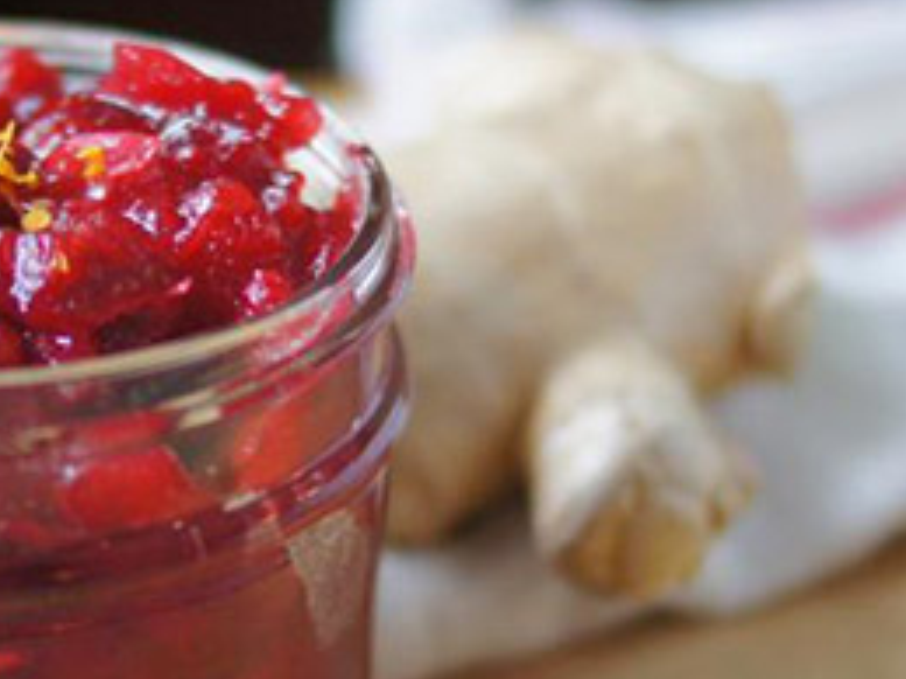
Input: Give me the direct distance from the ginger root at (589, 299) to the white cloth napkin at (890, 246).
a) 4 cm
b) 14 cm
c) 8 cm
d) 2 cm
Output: c
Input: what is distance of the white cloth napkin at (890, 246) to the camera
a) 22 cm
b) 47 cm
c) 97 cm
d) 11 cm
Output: b
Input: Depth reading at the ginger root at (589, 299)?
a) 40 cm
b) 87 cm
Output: a
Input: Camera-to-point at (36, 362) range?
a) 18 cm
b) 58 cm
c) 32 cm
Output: c
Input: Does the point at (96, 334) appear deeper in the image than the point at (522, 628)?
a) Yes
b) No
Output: b
